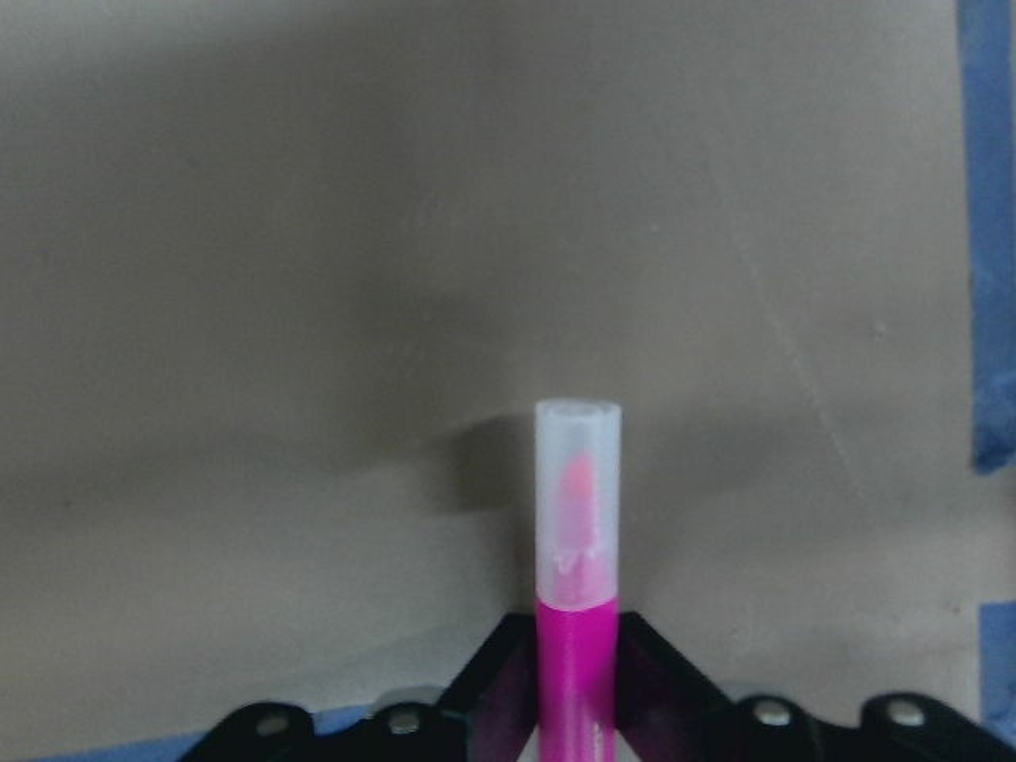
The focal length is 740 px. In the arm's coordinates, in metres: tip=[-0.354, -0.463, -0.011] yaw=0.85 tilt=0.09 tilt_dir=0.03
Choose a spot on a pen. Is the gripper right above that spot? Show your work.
Pen: pixel (572, 611)
Going straight down, the gripper lands at: (569, 647)
Gap right in the picture ≈ -0.002 m
Gap up in the picture ≈ 0.021 m
Picture right, in the arm's axes = (cos(yaw), sin(yaw)) = (cos(0.85), sin(0.85)) = (0.660, 0.751)
Picture up, in the arm's axes = (-sin(yaw), cos(yaw)) = (-0.751, 0.660)
Move = gap right · picture right + gap up · picture up = -0.002 · (0.660, 0.751) + 0.021 · (-0.751, 0.660) = (-0.017, 0.012) m
Target = tip + move = (-0.354, -0.463) + (-0.017, 0.012) = (-0.371, -0.451) m
Length of the move = √((-0.017)² + 0.012²) = 0.021 m
Lined up (within 0.02 m)? 0.021 ≥ 0.02, so no
